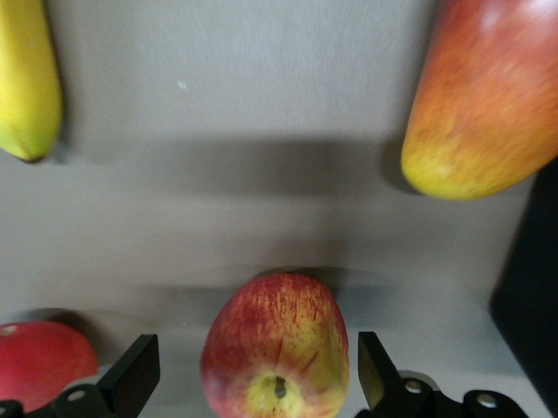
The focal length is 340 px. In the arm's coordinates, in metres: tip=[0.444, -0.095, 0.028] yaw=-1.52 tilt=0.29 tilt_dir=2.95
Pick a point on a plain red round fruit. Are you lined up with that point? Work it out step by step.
Plain red round fruit: pixel (39, 360)
Where the gripper would land: (260, 340)
Offset right in the picture ≈ -0.117 m
Offset up in the picture ≈ -0.016 m
Picture right, in the arm's axes = (cos(yaw), sin(yaw)) = (cos(-1.52), sin(-1.52)) = (0.051, -0.999)
Picture up, in the arm's axes = (-sin(yaw), cos(yaw)) = (0.999, 0.051)
Move = offset right · picture right + offset up · picture up = -0.117 · (0.051, -0.999) + (-0.016) · (0.999, 0.051) = (-0.022, 0.116) m
New position = tip + move = (0.444, -0.095) + (-0.022, 0.116) = (0.422, 0.021) m
Distance to move = √((-0.022)² + 0.116²) = 0.118 m
Lined up (within 0.02 m)? 0.118 ≥ 0.02, so no
